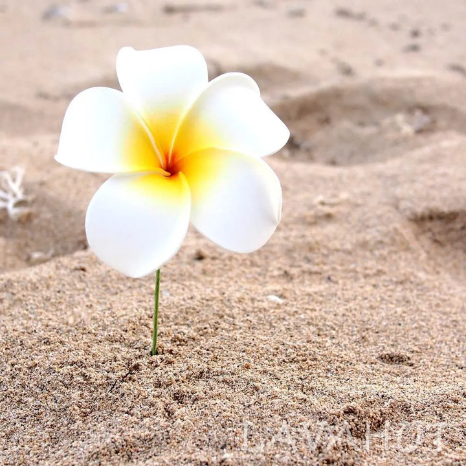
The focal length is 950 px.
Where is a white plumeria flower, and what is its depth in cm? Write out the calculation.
Location: (173, 158)
Opposite edges: (82, 92), (272, 232)
Apparent size = sqrt((272 - 82)^2 + (232 - 92)^2) = 236 px
Actual size ≈ 6.9 cm
Distance from the camera = focal length * actual size / apparent size = 950 * 6.9 / 236 = 27.8 cm
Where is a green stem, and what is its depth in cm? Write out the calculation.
Location: (156, 313)
Opposite edges: (153, 355), (159, 268)
Apparent size = sqrt((159 - 153)^2 + (355 - 268)^2) = 87 px
Actual size ≈ 2.9 cm
Distance from the camera = focal length * actual size / apparent size = 950 * 2.9 / 87 = 31.7 cm
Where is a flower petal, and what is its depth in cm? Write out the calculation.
Location: (231, 120)
Opposite edges: (183, 120), (284, 124)
Apparent size = sqrt((284 - 183)^2 + (124 - 120)^2) = 101 px
Actual size ≈ 3.0 cm
Distance from the camera = focal length * actual size / apparent size = 950 * 3.0 / 101 = 28.2 cm
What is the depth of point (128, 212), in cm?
26.7
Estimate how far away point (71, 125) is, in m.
0.274
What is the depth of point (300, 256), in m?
0.397
